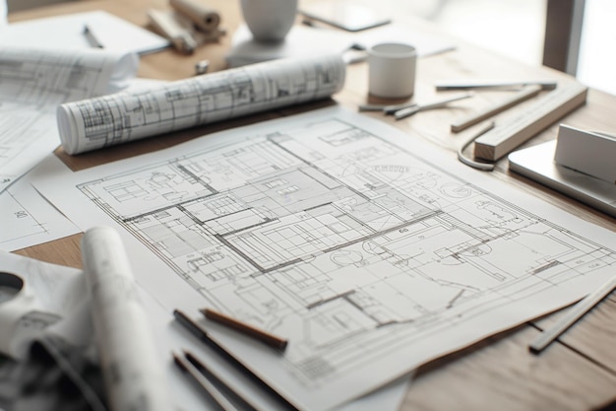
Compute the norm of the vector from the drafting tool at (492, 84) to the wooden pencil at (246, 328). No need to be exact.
0.7 m
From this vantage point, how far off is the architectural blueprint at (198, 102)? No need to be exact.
1.6 m
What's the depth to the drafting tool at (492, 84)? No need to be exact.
1.7 m
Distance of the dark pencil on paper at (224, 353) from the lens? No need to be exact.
1.1 m
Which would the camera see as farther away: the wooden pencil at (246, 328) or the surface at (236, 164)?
the surface at (236, 164)
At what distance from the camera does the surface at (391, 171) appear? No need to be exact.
1.5 m
